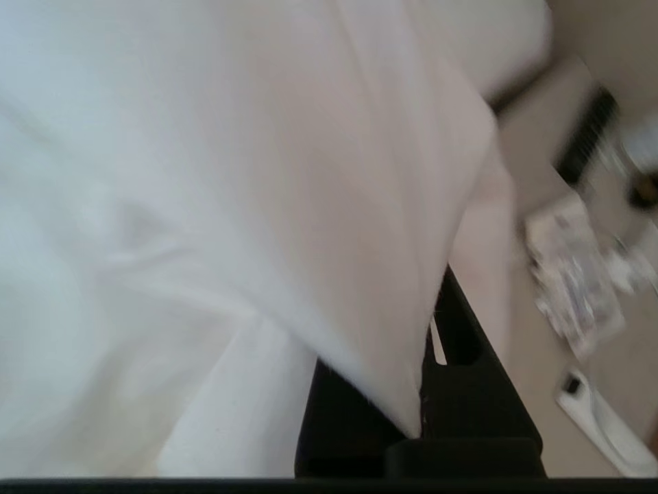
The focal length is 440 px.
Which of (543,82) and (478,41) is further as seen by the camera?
(543,82)

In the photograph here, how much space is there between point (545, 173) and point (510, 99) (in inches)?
4.39

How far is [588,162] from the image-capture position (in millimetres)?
603

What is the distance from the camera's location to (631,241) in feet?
2.075

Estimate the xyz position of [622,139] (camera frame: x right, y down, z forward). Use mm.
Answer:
(431, -158, 622)

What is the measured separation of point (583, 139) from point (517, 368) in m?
0.343

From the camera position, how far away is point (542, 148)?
593 millimetres

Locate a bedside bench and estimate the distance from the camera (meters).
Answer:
(604, 370), 0.572 meters

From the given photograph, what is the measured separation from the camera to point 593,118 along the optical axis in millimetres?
628

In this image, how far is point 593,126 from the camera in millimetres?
622

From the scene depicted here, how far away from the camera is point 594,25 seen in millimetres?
621

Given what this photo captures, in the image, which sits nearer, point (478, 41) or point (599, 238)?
point (478, 41)

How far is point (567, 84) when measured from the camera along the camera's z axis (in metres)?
0.640

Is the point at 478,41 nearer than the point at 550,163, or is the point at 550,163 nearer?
the point at 478,41

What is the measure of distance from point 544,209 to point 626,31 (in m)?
0.289

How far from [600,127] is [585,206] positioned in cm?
12.4

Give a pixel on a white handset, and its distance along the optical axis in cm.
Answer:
[593,412], 52.5 cm

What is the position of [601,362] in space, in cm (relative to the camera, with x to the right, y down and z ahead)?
(36.7, 15.6, 57.2)

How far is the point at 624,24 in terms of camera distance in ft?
1.950
